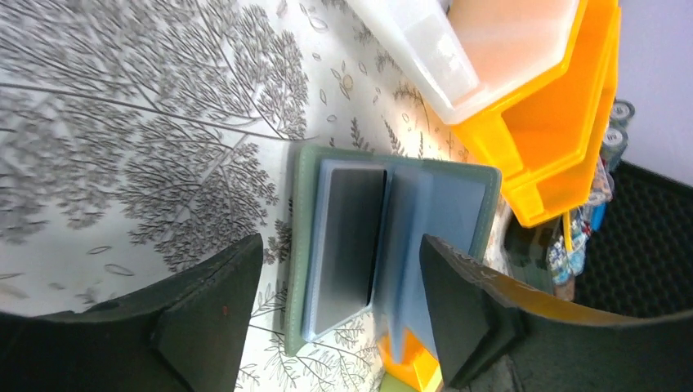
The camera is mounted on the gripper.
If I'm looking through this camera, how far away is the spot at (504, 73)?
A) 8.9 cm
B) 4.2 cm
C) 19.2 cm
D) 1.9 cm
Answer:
C
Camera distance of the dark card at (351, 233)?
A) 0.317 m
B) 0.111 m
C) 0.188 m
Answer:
C
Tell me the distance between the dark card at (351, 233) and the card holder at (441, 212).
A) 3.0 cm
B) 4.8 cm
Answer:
B
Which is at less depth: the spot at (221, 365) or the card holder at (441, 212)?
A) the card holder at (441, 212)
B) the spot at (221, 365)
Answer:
B
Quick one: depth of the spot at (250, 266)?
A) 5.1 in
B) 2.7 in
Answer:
A
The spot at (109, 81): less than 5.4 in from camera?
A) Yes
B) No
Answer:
A
